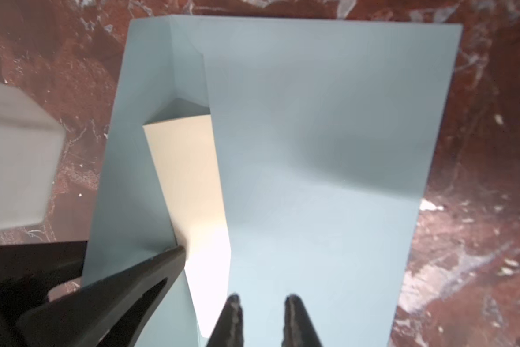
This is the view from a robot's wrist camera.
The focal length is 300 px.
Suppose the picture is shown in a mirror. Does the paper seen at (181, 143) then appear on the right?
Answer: yes
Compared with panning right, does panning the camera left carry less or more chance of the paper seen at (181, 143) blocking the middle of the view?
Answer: more
